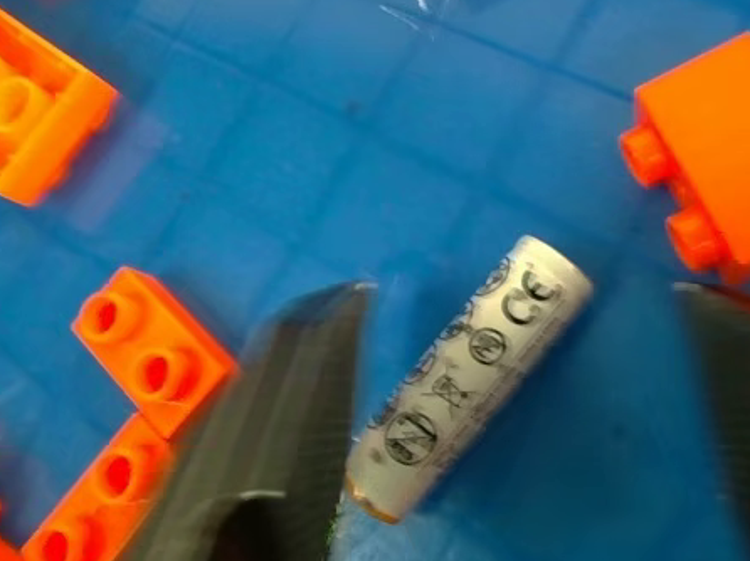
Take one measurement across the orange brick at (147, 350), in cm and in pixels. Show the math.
True span ≈ 1.8 cm
Edges: (117, 381), (186, 313)
Span in pixels = √((186 − 117)² + (381 − 313)²) = 97 px
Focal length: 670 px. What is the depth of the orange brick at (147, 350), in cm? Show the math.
Distance from the camera = focal length × true span / span in pixels = 670 × 1.8 / 97 = 12.4 cm
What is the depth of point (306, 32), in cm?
14.6
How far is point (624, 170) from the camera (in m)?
0.116
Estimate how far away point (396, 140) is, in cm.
13.2
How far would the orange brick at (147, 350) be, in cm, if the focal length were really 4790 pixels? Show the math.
Distance from the camera = focal length × true span / span in pixels = 4790 × 1.8 / 97 = 88.9 cm
